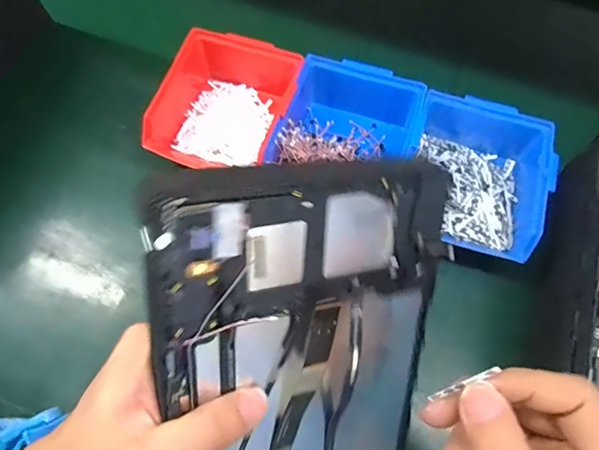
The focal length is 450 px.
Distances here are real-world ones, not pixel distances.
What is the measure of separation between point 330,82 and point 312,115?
4.1 cm

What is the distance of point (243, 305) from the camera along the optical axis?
0.200 metres

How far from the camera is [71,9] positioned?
641 millimetres

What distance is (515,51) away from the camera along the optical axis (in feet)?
3.474

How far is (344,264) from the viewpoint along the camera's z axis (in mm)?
219

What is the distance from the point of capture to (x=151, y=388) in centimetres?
21.3

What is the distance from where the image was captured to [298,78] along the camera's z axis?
0.427 meters

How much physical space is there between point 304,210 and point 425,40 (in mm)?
1039

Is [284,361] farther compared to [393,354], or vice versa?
[393,354]

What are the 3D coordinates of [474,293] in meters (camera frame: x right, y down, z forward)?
(0.156, 0.061, 0.397)

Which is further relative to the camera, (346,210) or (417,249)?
(417,249)

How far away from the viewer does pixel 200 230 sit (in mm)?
176

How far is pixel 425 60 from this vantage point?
111.8cm

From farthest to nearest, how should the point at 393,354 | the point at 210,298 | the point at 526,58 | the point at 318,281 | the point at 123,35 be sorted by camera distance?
1. the point at 526,58
2. the point at 123,35
3. the point at 393,354
4. the point at 318,281
5. the point at 210,298

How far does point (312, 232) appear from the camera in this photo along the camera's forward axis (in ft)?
0.679

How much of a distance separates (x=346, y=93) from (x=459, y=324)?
25.0 centimetres

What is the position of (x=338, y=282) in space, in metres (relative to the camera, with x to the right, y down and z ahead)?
(0.019, 0.029, 0.223)

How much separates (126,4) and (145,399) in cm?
64.2

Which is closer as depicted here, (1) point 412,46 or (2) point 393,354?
(2) point 393,354

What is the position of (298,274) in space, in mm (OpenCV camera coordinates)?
(0, 23, 211)

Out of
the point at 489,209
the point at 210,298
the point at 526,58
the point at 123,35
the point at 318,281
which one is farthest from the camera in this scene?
the point at 526,58

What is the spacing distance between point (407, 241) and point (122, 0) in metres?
0.637

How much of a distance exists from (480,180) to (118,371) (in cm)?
36.2
